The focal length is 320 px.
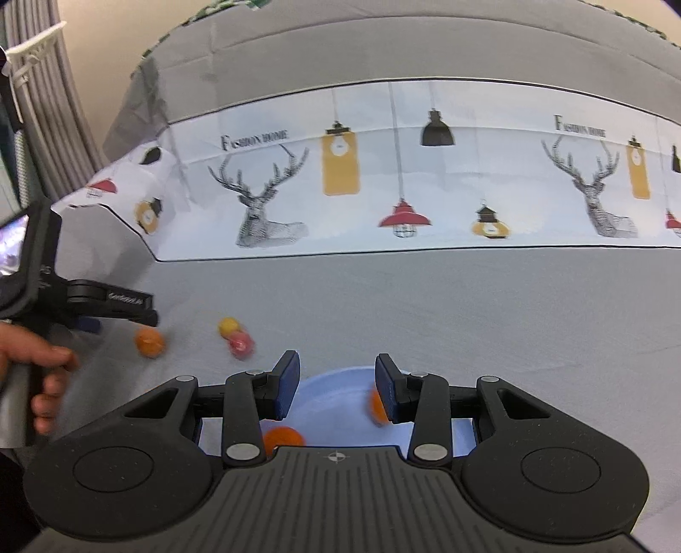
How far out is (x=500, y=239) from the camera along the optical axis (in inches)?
17.01

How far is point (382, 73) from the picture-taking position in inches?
17.70

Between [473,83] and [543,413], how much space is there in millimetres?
553

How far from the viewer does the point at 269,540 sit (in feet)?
0.115

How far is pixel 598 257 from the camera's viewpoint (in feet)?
1.217

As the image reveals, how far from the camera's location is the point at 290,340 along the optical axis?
14.08 inches

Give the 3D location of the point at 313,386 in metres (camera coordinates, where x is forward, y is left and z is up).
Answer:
(0.285, 0.024, -0.094)

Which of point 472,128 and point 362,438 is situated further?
point 472,128

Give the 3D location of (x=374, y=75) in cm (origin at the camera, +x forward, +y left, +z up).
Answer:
(45.2, -6.0, 35.6)

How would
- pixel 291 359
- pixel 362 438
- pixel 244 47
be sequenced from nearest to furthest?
pixel 291 359 < pixel 362 438 < pixel 244 47

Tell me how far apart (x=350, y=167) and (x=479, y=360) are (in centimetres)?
37.1

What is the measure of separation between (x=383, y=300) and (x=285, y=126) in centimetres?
36.1

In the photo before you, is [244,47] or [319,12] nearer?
[319,12]

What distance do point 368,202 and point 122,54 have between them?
869 mm

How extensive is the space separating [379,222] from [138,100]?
2.105 ft

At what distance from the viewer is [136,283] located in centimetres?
45.7

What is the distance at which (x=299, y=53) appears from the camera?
0.448 meters

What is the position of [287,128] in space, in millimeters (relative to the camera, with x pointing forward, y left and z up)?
(513, 91, 278)

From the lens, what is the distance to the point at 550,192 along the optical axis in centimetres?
44.7

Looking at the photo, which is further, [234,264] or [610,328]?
[234,264]

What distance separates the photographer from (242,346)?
0.338 m

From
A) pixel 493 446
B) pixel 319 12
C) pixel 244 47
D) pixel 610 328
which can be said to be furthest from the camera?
pixel 244 47

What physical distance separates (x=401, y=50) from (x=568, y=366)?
1.731ft
